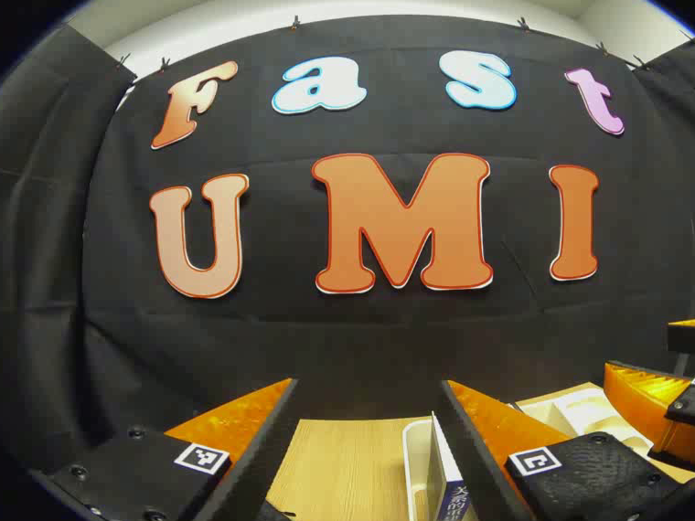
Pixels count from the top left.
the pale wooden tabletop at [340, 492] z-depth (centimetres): 38.2
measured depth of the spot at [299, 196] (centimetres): 61.6
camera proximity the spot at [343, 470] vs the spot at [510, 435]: spot at [510, 435]
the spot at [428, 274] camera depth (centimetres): 58.5
